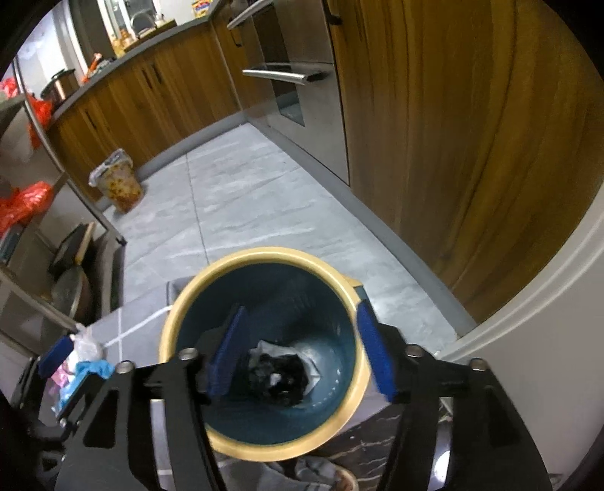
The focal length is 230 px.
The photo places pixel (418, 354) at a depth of 7.0 centimetres.
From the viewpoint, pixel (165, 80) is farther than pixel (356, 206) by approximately 23.8 centimetres.
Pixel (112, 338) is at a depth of 30.1 centimetres.
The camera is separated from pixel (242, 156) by 102.7 centimetres.
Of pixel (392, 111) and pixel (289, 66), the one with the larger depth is pixel (289, 66).
